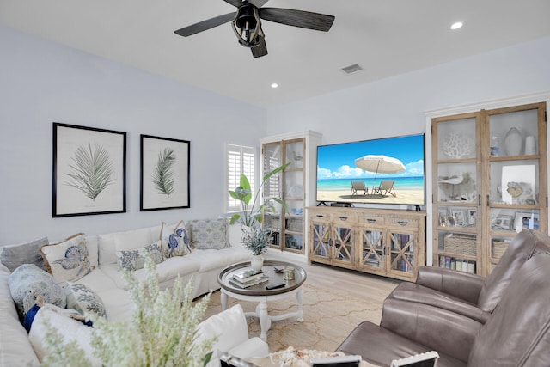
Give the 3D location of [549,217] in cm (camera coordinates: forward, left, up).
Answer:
(262, -275, -34)

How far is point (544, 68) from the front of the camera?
9.41 ft

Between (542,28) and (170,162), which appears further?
(170,162)

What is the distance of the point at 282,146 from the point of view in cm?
474

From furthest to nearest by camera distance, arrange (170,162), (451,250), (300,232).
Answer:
(300,232) > (170,162) > (451,250)

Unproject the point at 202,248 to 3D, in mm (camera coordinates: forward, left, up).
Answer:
(3582, 994, -894)

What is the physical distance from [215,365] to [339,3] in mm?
2659

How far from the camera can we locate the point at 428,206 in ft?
10.9

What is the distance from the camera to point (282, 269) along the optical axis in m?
2.72

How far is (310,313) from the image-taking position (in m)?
2.70

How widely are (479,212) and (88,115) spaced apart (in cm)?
467

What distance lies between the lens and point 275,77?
383 centimetres

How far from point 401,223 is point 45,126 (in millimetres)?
4334

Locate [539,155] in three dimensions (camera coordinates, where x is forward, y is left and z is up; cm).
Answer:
(270, -272, 28)

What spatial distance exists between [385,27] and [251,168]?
126 inches

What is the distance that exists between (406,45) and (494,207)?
2047 mm

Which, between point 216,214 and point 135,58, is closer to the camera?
point 135,58

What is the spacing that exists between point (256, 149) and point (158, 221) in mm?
2289

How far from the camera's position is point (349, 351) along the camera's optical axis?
4.36 ft

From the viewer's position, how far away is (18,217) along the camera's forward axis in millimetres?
2643

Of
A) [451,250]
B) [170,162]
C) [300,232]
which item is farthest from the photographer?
[300,232]

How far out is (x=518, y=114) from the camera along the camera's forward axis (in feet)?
9.30

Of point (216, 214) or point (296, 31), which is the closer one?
point (296, 31)
